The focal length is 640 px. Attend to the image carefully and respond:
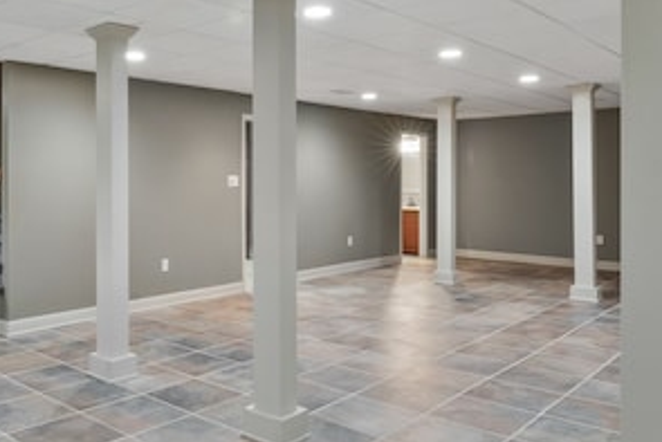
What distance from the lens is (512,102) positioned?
1043cm

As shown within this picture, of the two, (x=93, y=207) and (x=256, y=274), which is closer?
(x=256, y=274)

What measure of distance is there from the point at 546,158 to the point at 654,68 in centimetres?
995

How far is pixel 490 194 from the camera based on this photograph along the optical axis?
1264 centimetres

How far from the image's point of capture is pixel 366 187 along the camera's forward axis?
36.8 ft

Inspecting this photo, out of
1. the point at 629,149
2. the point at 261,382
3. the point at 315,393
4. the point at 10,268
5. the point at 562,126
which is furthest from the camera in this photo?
the point at 562,126

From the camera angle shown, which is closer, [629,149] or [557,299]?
[629,149]

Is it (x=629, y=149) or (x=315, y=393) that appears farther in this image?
(x=315, y=393)

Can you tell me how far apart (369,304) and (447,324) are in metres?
1.27

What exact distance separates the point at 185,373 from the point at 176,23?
8.72 ft

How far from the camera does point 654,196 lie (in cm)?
252

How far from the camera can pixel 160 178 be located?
24.1 feet

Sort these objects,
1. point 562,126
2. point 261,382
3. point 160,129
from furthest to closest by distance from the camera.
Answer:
point 562,126 > point 160,129 > point 261,382

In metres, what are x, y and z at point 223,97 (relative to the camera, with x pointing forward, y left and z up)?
(8.15, 1.43, 1.61)

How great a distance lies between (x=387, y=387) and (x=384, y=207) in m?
7.06

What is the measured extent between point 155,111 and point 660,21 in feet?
18.9

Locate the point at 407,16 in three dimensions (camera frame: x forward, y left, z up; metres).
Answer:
(4.73, -0.51, 1.47)

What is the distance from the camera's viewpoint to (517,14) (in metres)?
4.87

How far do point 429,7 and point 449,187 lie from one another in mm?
5707

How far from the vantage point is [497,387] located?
5.01m

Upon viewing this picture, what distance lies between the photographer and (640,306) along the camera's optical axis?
2587 mm

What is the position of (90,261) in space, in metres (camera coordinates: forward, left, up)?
(6.40, 2.53, -0.43)

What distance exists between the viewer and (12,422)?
12.1 ft
